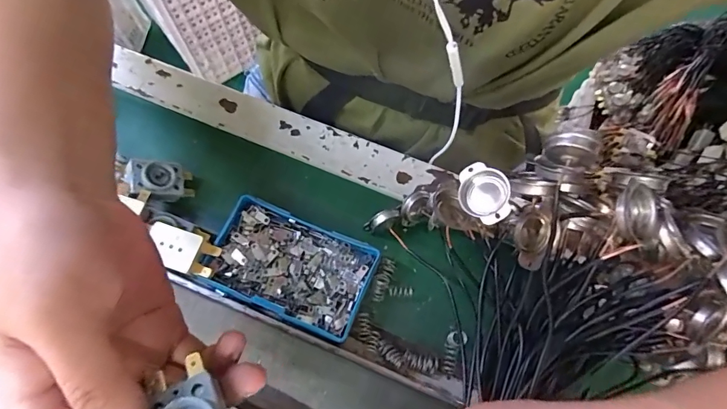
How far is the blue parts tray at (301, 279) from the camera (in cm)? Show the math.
Edge pixels: (216, 236), (362, 299)
Actual size ~ 11.8 cm
Size in the image = sqrt((362 - 216)**2 + (299 - 236)**2) = 159 px
Focal length ~ 420 px
Distance from the camera = focal length * actual size / size in the image = 420 * 11.8 / 159 = 31.2 cm
